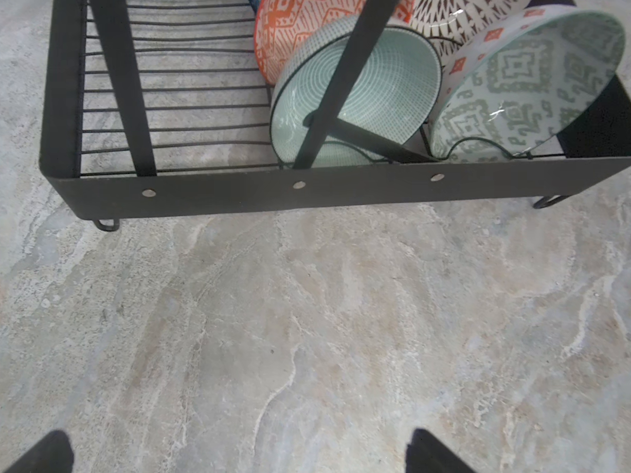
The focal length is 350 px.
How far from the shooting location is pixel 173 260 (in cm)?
24.1

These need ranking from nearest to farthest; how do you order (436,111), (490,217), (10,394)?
(10,394), (436,111), (490,217)

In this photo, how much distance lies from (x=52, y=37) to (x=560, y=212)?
0.42 metres

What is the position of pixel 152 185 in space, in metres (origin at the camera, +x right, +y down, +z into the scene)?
(-0.099, -0.029, 0.195)

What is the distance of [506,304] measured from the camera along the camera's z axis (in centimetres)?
31.1

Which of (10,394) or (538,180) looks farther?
(538,180)

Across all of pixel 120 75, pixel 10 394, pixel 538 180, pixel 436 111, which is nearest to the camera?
pixel 120 75

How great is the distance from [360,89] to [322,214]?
0.09m

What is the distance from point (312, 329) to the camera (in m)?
0.26

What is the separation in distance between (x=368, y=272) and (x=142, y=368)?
0.594 feet

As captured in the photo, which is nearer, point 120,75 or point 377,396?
point 120,75

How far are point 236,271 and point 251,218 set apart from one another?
0.04 m

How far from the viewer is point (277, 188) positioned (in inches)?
9.36

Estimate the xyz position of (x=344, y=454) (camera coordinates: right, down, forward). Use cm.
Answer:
(1.7, 13.5, 23.4)

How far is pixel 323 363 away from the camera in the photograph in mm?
250

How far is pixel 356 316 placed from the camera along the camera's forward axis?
0.27 meters

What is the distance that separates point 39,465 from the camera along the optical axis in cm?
6.5

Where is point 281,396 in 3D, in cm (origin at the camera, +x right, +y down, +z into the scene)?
(-2.5, 10.3, 23.3)

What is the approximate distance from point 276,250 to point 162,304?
0.09 meters

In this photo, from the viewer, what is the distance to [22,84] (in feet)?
0.82

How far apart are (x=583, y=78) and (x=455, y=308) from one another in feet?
0.59

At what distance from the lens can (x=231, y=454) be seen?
0.21 metres
